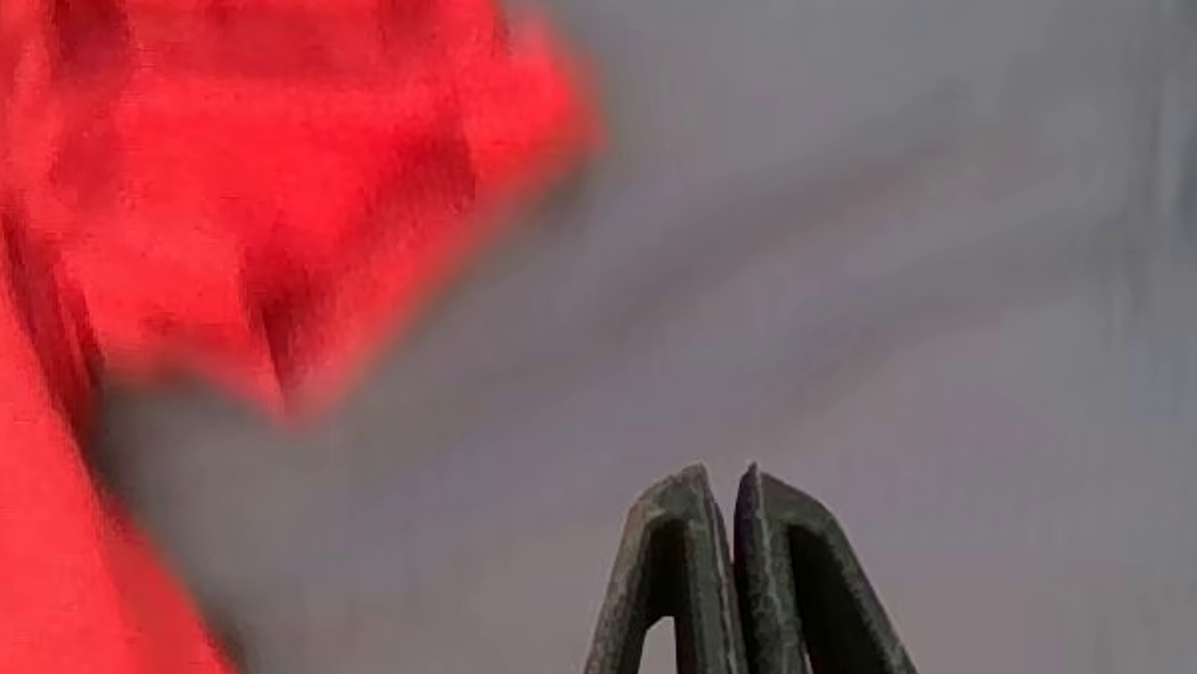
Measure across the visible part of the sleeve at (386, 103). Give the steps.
Physical size ≈ 13.8 cm
Opposite edges: (41, 91), (585, 110)
Size in the image = √((585 − 41)² + (110 − 91)²) = 544 px
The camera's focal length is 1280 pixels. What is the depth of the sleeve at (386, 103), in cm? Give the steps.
Distance from the camera = focal length × physical size / size in the image = 1280 × 13.8 / 544 = 32.5 cm
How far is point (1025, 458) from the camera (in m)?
0.32
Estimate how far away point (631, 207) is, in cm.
32.0
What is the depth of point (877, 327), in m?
0.32
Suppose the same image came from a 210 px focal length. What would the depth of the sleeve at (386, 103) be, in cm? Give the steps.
Distance from the camera = focal length × physical size / size in the image = 210 × 13.8 / 544 = 5.3 cm
